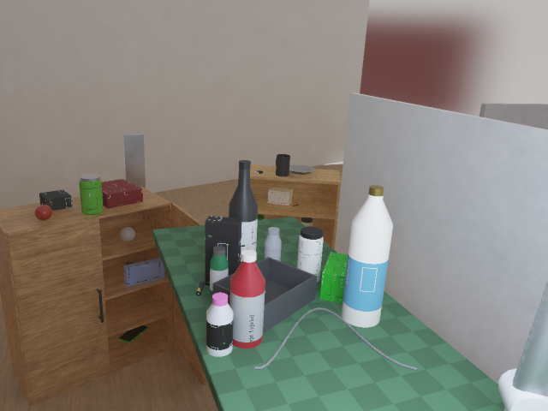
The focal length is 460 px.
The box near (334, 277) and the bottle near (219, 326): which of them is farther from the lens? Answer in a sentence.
The box is deeper.
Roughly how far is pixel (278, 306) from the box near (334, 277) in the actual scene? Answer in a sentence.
My estimate is 17.2 cm.
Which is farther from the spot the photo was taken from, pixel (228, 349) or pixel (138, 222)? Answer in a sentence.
Pixel (138, 222) is the farther one.
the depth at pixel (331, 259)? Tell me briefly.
Somewhere near 118.7 cm.
